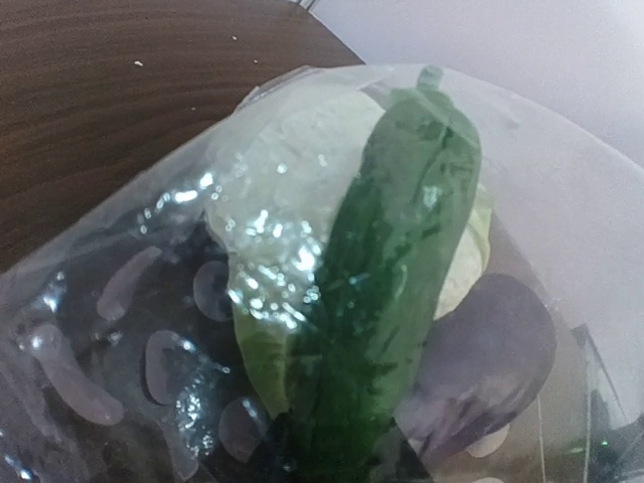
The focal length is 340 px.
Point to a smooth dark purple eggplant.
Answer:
(493, 362)

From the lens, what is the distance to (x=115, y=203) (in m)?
0.124

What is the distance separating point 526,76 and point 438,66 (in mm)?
124

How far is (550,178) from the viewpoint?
1.242ft

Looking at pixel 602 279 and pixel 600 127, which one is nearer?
pixel 600 127

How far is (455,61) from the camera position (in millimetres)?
395

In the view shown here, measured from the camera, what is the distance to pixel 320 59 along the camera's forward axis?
332 mm

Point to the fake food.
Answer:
[392,282]

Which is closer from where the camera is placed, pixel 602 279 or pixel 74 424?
pixel 74 424

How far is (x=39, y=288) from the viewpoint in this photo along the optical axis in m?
0.090

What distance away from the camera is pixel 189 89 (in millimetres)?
186

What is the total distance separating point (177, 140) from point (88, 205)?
6.4 centimetres

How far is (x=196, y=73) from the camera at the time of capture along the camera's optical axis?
7.78 inches

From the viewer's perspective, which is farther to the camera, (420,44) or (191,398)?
(420,44)

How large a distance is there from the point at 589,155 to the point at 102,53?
0.514m

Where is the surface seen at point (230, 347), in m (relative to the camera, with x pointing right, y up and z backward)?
(-0.039, -0.038, -0.126)

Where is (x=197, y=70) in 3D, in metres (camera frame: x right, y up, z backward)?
(-0.092, 0.125, -0.200)

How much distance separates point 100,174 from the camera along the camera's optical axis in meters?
0.124

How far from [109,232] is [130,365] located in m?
0.055
